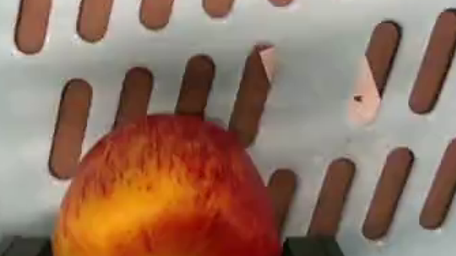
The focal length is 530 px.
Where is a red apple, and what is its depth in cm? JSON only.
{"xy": [166, 241], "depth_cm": 12.5}
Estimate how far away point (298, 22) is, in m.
0.180
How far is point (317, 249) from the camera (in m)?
0.128
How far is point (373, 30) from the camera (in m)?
0.181
